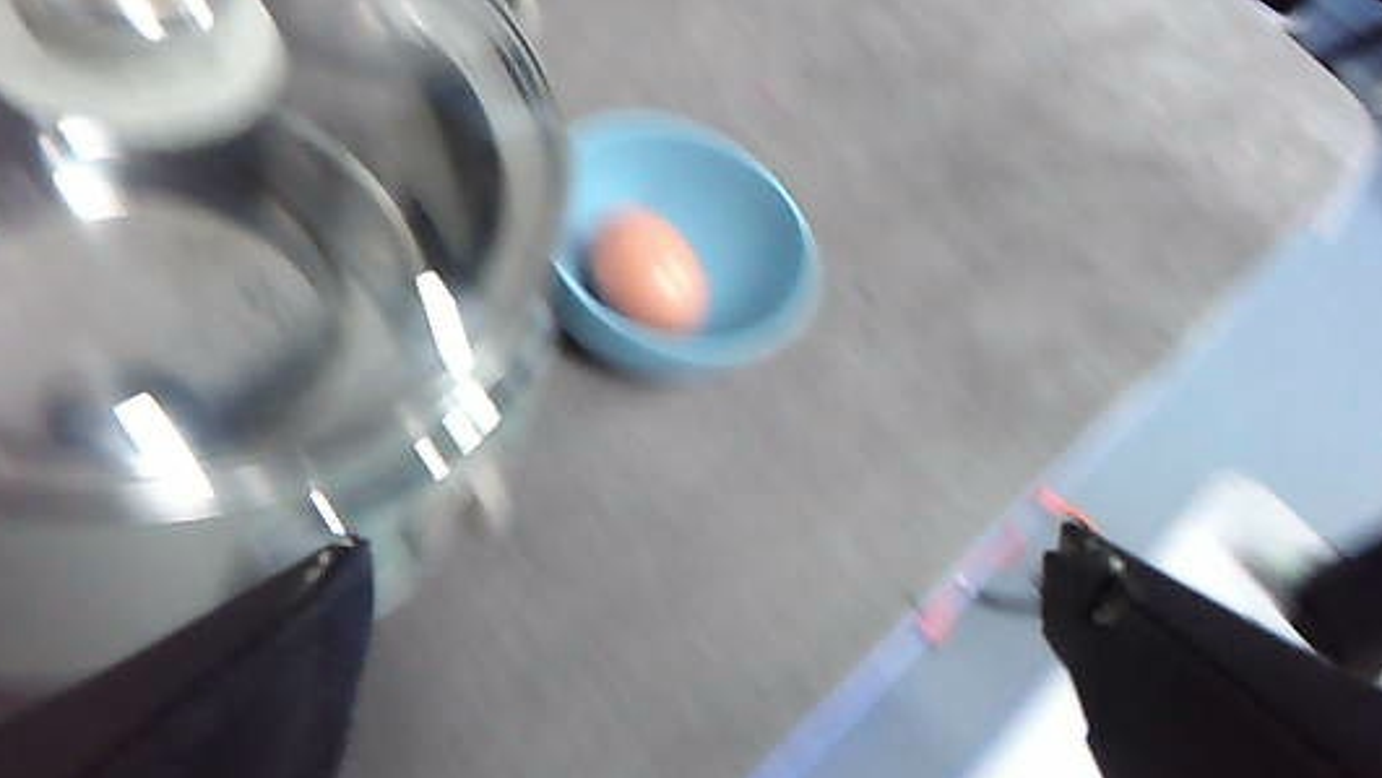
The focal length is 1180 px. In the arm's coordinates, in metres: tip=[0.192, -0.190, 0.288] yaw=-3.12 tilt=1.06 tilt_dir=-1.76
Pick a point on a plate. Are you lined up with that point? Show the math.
Plate: at (735, 240)
Going straight down, the gripper lands: below the picture
Error right in the picture ≈ 0.100 m
Error up in the picture ≈ 0.288 m
Picture right, in the arm's axes = (cos(yaw), sin(yaw)) = (cos(-3.12), sin(-3.12)) = (-1.000, -0.022)
Picture up, in the arm's axes = (-sin(yaw), cos(yaw)) = (0.022, -1.000)
Move = error right × picture right + error up × picture up = 0.100 × (-1.000, -0.022) + 0.288 × (0.022, -1.000) = (-0.094, -0.290) m
Target = tip + move = (0.192, -0.190) + (-0.094, -0.290) = (0.098, -0.480) m
Distance to move = √((-0.094)² + (-0.290)²) = 0.305 m
Lined up (within 0.02 m)? 0.305 ≥ 0.02, so no
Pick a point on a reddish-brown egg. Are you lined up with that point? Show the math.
Reddish-brown egg: at (649, 266)
Going straight down, the gripper lands: below the picture
Error right in the picture ≈ 0.060 m
Error up in the picture ≈ 0.255 m
Picture right, in the arm's axes = (cos(yaw), sin(yaw)) = (cos(-3.12), sin(-3.12)) = (-1.000, -0.022)
Picture up, in the arm's axes = (-sin(yaw), cos(yaw)) = (0.022, -1.000)
Move = error right × picture right + error up × picture up = 0.060 × (-1.000, -0.022) + 0.255 × (0.022, -1.000) = (-0.054, -0.256) m
Target = tip + move = (0.192, -0.190) + (-0.054, -0.256) = (0.138, -0.446) m
Distance to move = √((-0.054)² + (-0.256)²) = 0.262 m
Lined up (within 0.02 m)? 0.262 ≥ 0.02, so no
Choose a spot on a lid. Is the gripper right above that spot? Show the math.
Lid: at (147, 199)
Going straight down, the gripper lands: below the picture
Error right in the picture ≈ -0.123 m
Error up in the picture ≈ 0.230 m
Picture right, in the arm's axes = (cos(yaw), sin(yaw)) = (cos(-3.12), sin(-3.12)) = (-1.000, -0.022)
Picture up, in the arm's axes = (-sin(yaw), cos(yaw)) = (0.022, -1.000)
Move = error right × picture right + error up × picture up = -0.123 × (-1.000, -0.022) + 0.230 × (0.022, -1.000) = (0.128, -0.227) m
Target = tip + move = (0.192, -0.190) + (0.128, -0.227) = (0.320, -0.417) m
Distance to move = √(0.128² + (-0.227)²) = 0.261 m
Lined up (within 0.02 m)? 0.261 ≥ 0.02, so no
